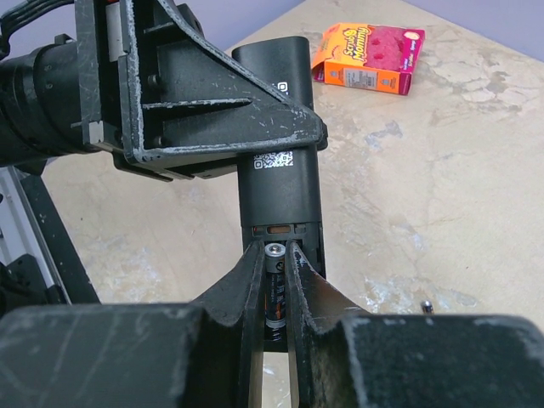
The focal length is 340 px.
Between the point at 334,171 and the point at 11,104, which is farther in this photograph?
the point at 334,171

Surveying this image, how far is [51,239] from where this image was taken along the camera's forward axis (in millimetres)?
486

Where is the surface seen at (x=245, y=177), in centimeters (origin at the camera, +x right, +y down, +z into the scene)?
(-1.6, -1.5, 15.8)

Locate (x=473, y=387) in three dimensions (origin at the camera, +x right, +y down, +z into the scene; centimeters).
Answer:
(1.7, 1.6, 3.0)

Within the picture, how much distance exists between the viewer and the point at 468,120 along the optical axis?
465 mm

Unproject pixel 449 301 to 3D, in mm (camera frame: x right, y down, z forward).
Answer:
(182, 99, 355)

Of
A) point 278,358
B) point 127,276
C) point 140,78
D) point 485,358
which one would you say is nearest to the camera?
point 485,358

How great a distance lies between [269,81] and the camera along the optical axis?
6.19 inches

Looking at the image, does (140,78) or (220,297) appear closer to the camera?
(220,297)

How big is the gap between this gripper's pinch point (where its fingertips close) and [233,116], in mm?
63

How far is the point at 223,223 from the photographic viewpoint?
44.7 centimetres

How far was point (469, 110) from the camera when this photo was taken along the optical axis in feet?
1.55

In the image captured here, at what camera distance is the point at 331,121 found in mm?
503

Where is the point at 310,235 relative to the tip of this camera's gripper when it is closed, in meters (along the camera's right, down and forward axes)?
(0.016, -0.006, 0.003)

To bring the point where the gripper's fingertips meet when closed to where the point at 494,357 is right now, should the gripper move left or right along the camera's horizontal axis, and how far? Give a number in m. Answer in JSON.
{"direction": "right", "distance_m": 0.022}

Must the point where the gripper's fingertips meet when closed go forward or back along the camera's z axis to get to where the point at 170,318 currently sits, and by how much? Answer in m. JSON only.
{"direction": "back", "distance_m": 0.116}

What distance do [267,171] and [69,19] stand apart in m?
0.50

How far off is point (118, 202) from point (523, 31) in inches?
25.88

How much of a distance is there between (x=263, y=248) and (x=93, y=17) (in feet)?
0.42

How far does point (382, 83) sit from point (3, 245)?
0.61m

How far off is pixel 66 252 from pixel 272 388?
344 mm

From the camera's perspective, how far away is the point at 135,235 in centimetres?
46.0

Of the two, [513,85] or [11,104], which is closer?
[11,104]

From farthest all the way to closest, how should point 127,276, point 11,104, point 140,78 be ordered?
point 127,276, point 11,104, point 140,78

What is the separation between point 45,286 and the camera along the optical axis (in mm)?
437

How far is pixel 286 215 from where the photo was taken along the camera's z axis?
0.15m

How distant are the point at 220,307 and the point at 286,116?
9.7 cm
